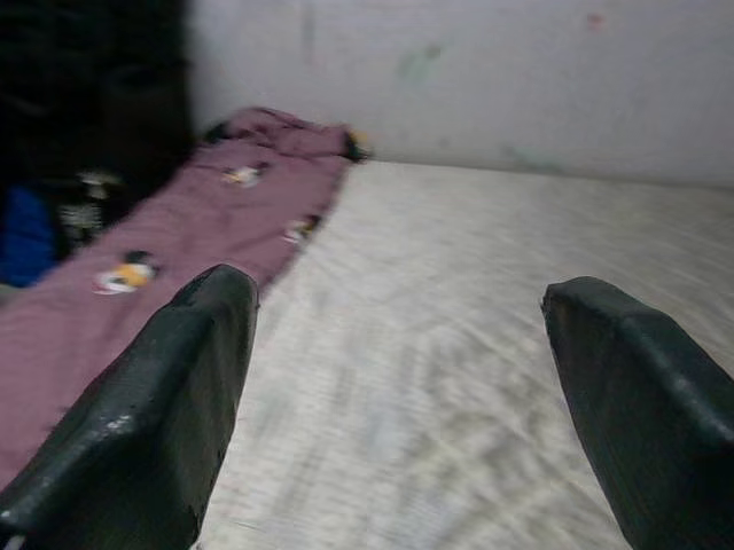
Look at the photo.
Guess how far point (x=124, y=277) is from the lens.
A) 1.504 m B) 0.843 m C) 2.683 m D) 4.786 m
B
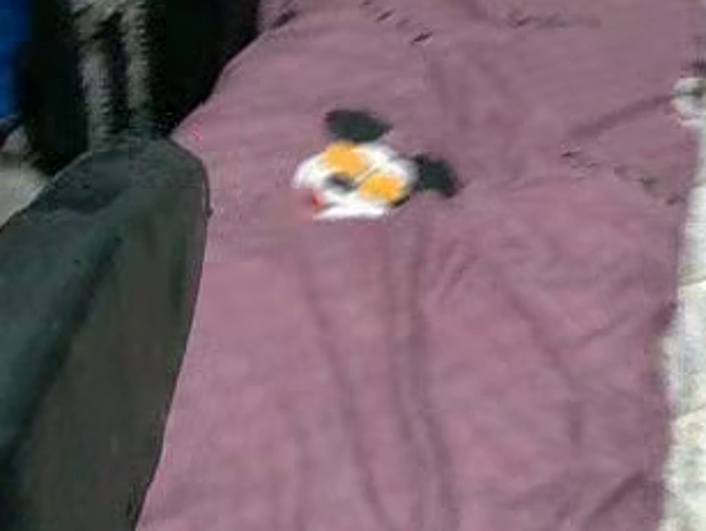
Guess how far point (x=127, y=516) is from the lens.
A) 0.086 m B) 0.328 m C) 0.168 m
A
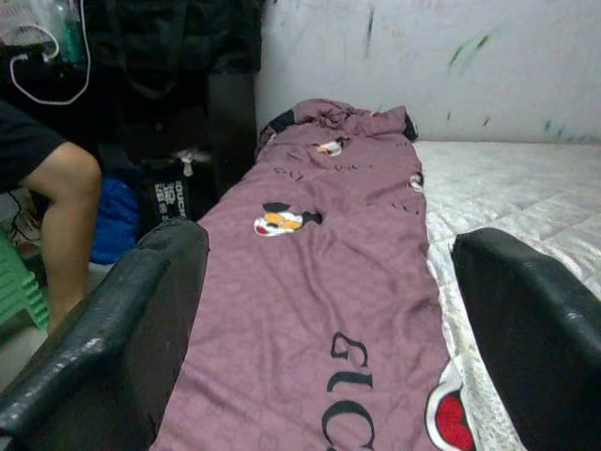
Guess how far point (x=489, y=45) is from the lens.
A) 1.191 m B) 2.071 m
A
